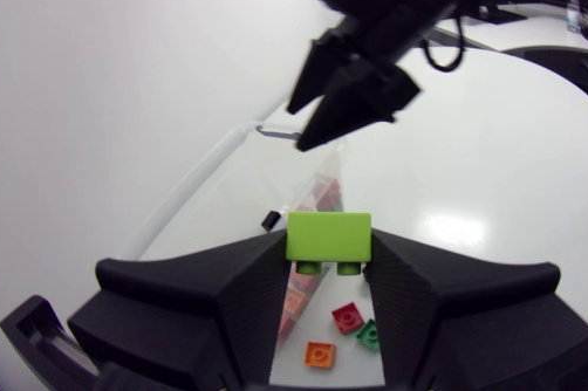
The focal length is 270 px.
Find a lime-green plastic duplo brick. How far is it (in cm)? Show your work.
Pixel: (327, 234)
Endpoints: (328, 212), (328, 261)
Apparent size = 261 - 212 = 49 px
True size ≈ 1.8 cm
Depth = focal length × true size / apparent size = 270 × 1.8 / 49 = 9.9 cm
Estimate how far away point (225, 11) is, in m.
0.571
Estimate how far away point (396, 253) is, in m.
0.068
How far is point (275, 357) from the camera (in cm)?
27.5
